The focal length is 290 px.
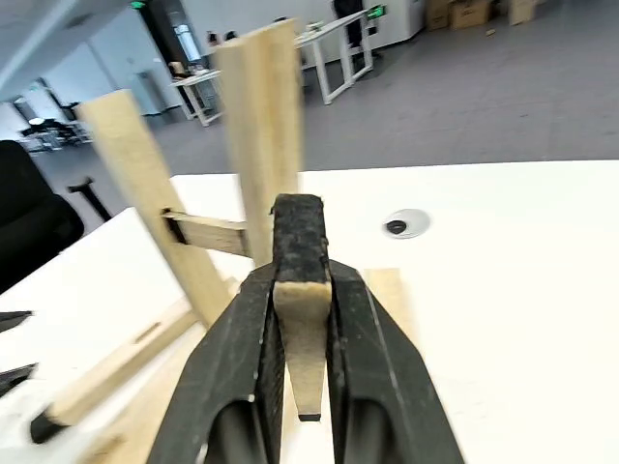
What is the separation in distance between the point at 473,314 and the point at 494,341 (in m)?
0.026

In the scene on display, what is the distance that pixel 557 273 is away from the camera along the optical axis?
24.5 centimetres

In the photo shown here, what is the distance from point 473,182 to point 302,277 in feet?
1.233

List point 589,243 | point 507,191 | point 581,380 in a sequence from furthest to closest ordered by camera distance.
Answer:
point 507,191, point 589,243, point 581,380

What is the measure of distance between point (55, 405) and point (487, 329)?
39.1 centimetres

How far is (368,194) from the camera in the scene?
1.394ft

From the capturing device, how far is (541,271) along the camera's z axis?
251 mm

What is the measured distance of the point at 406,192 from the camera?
0.397 meters

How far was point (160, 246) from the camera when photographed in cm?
24.9

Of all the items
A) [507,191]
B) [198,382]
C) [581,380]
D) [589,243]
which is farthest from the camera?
[507,191]

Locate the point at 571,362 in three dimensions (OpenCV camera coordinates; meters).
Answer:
(0.177, 0.075, 0.195)

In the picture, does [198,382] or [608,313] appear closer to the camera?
[198,382]

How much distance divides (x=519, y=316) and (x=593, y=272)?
7.5 centimetres

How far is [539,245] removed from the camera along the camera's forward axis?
27.0 cm

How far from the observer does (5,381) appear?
21.5cm

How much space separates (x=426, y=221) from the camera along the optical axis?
0.344 meters

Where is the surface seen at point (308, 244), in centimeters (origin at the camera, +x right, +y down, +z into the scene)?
(0.0, -0.2, 8.1)

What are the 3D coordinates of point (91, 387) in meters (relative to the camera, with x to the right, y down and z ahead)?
(-0.208, 0.132, 0.283)

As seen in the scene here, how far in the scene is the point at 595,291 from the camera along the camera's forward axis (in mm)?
223

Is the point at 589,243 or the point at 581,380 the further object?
the point at 589,243

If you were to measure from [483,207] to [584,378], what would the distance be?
195mm

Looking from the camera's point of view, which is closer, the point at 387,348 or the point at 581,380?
the point at 387,348

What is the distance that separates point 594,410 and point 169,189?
1.085 feet
